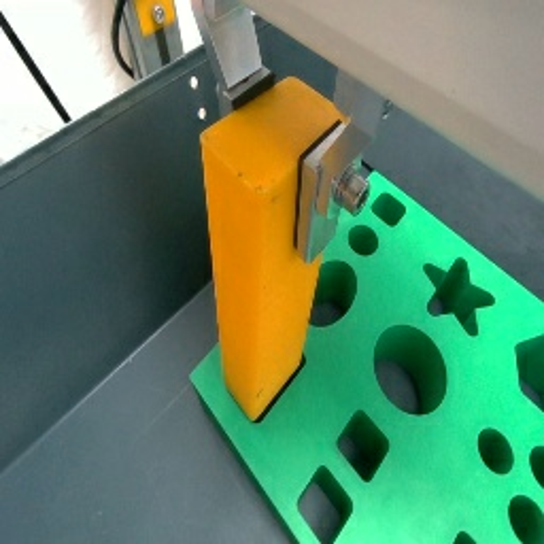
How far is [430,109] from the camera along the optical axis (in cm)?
7.0

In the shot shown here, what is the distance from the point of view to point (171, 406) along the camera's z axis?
280mm

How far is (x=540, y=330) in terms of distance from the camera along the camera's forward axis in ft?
0.826

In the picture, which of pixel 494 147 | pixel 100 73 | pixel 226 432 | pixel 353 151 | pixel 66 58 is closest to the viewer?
pixel 494 147

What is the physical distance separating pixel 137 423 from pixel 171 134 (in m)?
0.179

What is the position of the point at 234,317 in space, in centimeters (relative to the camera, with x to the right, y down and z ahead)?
(-1.6, 1.7, 16.6)

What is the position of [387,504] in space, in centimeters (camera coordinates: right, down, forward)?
(7.5, 10.8, 20.3)

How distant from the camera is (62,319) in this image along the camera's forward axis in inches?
9.89

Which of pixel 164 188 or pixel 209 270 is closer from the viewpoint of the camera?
pixel 164 188

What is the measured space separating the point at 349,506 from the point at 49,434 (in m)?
0.240

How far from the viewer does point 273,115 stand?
0.405 feet

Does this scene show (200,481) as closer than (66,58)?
Yes

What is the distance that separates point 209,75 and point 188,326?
0.545 feet

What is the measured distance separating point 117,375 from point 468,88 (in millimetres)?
301

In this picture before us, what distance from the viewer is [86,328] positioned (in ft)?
0.871

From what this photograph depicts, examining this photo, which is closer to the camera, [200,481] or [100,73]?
[200,481]

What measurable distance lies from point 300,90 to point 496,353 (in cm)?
21.8

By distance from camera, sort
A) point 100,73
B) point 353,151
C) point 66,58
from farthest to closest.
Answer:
point 100,73 > point 66,58 > point 353,151

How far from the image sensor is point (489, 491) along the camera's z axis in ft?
0.674

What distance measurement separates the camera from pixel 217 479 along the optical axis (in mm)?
256

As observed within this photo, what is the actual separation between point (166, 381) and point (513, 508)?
0.864 feet

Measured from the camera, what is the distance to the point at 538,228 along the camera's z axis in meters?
0.306

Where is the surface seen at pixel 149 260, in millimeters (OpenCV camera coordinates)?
(-99, -7, 283)
